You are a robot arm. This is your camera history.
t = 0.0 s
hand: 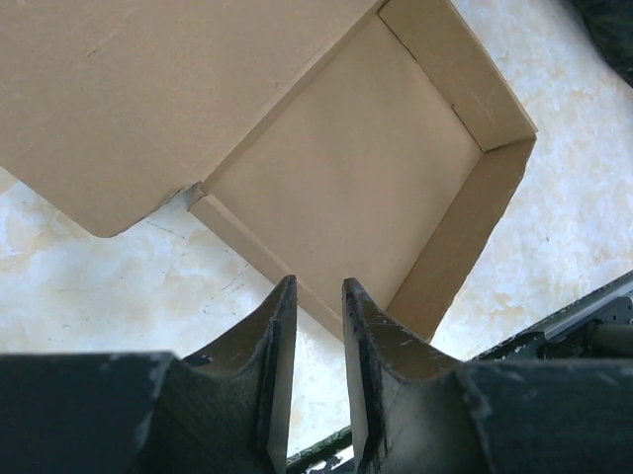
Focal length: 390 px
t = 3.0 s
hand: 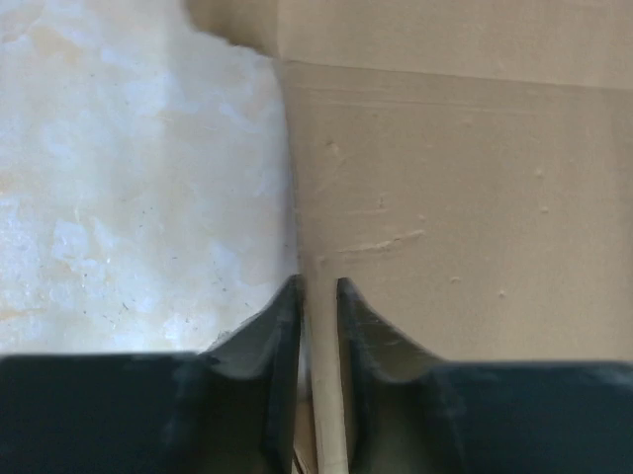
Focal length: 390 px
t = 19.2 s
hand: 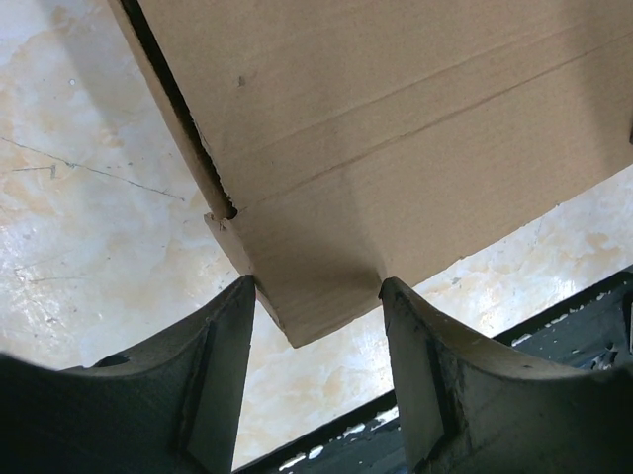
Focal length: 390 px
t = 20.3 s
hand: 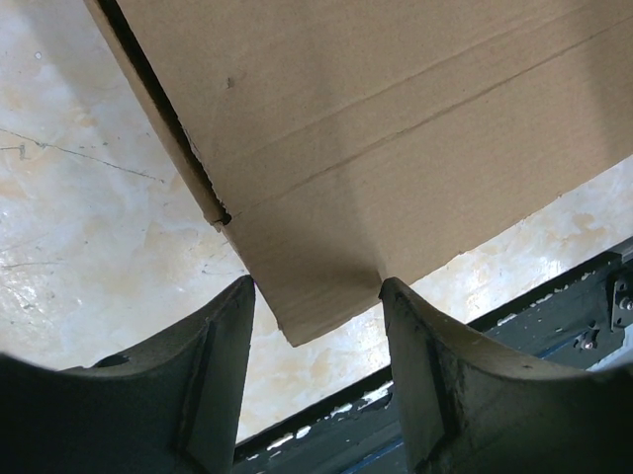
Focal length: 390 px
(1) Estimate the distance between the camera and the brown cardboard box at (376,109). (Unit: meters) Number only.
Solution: 0.136
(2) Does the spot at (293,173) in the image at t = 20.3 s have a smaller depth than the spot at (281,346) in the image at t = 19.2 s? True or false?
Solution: True
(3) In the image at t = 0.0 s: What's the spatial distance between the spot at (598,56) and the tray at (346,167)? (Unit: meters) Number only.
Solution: 0.460
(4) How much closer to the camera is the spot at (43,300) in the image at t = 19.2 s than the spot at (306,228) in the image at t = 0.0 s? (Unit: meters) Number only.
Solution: 0.123
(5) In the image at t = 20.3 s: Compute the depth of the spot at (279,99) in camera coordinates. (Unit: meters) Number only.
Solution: 0.126
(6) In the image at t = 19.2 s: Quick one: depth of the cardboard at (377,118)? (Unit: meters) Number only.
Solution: 0.138
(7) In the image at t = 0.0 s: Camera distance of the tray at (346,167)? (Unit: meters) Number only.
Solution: 0.329
